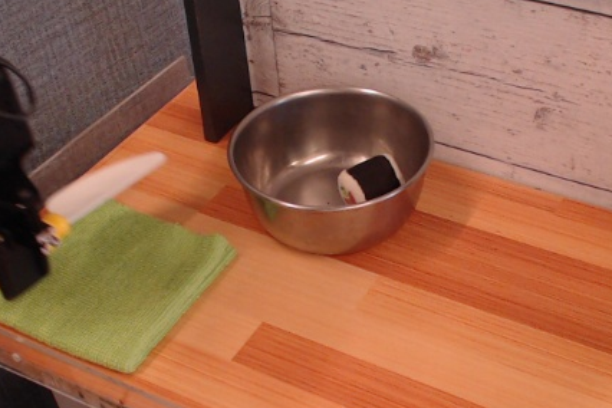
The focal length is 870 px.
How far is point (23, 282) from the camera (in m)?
0.430
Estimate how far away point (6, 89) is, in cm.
39.5
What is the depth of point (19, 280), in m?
0.428
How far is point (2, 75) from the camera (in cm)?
39.0
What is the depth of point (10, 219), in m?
0.400
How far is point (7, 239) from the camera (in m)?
0.402
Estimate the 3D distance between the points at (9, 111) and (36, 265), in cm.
7.7
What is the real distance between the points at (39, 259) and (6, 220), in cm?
3.9
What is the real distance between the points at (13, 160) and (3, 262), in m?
0.047
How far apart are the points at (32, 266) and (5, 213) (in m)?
0.042
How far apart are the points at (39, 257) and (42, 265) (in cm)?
0.4
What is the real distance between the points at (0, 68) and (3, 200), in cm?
6.0
